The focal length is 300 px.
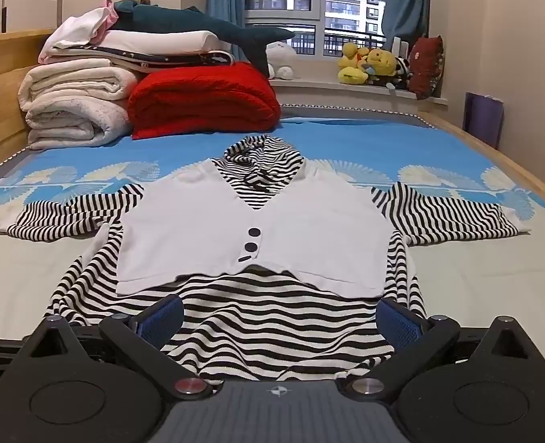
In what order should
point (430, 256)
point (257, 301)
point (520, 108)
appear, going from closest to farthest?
1. point (257, 301)
2. point (430, 256)
3. point (520, 108)

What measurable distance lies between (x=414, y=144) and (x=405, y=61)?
86.3 centimetres

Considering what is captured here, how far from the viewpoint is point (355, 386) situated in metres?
0.056

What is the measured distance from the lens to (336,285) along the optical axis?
38.6 centimetres

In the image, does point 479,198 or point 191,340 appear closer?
point 191,340

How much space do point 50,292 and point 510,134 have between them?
1.818 m

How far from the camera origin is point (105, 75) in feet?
3.183

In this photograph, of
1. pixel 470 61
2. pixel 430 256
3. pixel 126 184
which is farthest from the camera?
pixel 470 61

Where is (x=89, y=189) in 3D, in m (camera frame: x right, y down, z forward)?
(-0.479, -0.086, 0.683)

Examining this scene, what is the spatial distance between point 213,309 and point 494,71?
178.5 centimetres

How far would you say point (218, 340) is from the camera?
0.309 metres

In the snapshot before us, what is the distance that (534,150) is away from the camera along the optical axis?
973 mm

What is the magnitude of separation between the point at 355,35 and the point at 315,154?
1801 millimetres

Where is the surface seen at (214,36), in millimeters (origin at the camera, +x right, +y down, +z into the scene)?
(-237, -745, 1038)

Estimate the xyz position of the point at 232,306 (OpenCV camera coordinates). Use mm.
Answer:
(-48, 102, 355)

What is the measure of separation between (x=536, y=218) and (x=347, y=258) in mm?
604

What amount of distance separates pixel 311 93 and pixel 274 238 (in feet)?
4.104

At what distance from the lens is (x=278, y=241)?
47.9 centimetres

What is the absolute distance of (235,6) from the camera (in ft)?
5.726

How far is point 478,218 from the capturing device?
0.558 metres

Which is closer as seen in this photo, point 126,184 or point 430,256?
point 430,256

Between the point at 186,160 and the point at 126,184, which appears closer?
the point at 126,184

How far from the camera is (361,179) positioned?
733 mm
